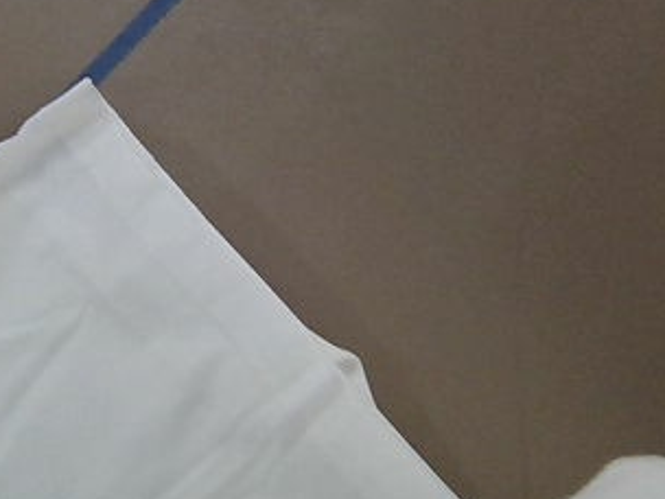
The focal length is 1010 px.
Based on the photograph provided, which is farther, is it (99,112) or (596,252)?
(99,112)

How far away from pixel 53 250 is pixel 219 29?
0.112 meters

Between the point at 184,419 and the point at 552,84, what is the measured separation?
0.182m

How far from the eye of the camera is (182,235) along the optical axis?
0.381 metres

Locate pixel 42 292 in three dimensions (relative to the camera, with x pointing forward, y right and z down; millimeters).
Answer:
(382, -111, 16)

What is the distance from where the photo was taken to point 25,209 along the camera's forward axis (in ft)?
1.290

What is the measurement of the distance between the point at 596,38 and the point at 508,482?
0.166 metres

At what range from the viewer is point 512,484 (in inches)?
13.28

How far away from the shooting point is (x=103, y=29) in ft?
1.378

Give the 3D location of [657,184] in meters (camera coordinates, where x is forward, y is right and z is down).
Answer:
(0.361, 0.112, -0.022)

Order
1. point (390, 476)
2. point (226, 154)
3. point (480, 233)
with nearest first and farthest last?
point (390, 476)
point (480, 233)
point (226, 154)

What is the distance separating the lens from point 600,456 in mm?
336

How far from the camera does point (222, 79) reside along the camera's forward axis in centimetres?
40.3

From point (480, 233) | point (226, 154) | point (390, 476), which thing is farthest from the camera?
point (226, 154)

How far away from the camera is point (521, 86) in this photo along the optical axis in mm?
381

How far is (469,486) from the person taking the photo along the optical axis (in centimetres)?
33.9

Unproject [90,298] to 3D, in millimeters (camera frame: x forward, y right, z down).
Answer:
(378, -92, 19)

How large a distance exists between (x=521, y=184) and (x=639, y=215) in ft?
0.135

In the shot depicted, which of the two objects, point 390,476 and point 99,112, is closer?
point 390,476

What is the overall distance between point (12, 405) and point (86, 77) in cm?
13.8

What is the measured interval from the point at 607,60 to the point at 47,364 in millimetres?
236

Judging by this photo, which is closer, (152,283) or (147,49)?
(152,283)

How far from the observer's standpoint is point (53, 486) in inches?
14.21
